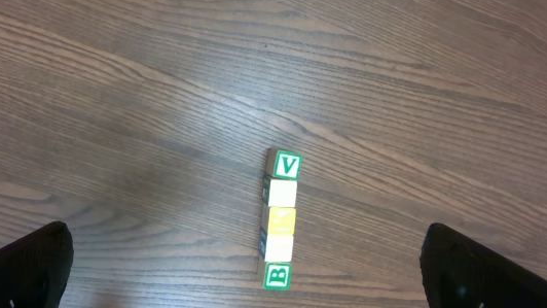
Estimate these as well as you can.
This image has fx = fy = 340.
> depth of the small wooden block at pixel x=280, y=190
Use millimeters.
365
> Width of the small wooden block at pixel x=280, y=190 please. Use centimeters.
3.7
